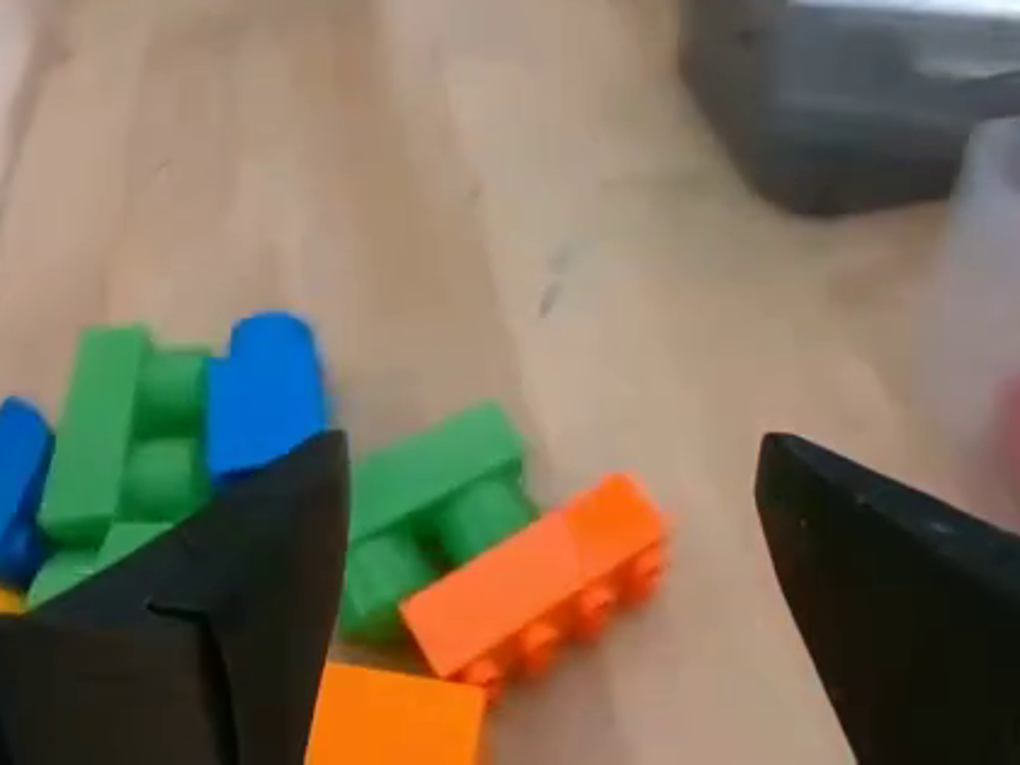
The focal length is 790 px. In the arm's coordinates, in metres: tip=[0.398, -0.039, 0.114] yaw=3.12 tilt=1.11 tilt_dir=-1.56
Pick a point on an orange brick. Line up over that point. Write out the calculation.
Orange brick: at (535, 584)
Going straight down, the gripper lands at: (565, 715)
Error right in the image ~ -0.005 m
Error up in the image ~ 0.019 m
Image right, in the arm's axes = (cos(yaw), sin(yaw)) = (cos(3.12), sin(3.12)) = (-1.000, 0.022)
Image up, in the arm's axes = (-sin(yaw), cos(yaw)) = (-0.022, -1.000)
Move = error right * image right + error up * image up = -0.005 * (-1.000, 0.022) + 0.019 * (-0.022, -1.000) = (0.005, -0.019) m
Target = tip + move = (0.398, -0.039) + (0.005, -0.019) = (0.403, -0.058) m
Distance to move = sqrt(0.005**2 + (-0.019)**2) = 0.01965 m
Lined up to begin with (within 0.02 m)? 0.01965 < 0.02, so yes
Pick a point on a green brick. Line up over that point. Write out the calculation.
Green brick: at (431, 496)
Going straight down, the gripper lands at: (565, 715)
Error right in the image ~ -0.030 m
Error up in the image ~ 0.041 m
Image right, in the arm's axes = (cos(yaw), sin(yaw)) = (cos(3.12), sin(3.12)) = (-1.000, 0.022)
Image up, in the arm's axes = (-sin(yaw), cos(yaw)) = (-0.022, -1.000)
Move = error right * image right + error up * image up = -0.030 * (-1.000, 0.022) + 0.041 * (-0.022, -1.000) = (0.029, -0.042) m
Target = tip + move = (0.398, -0.039) + (0.029, -0.042) = (0.427, -0.081) m
Distance to move = sqrt(0.029**2 + (-0.042)**2) = 0.051 m
Lined up to begin with (within 0.02 m)? 0.051 >= 0.02, so no
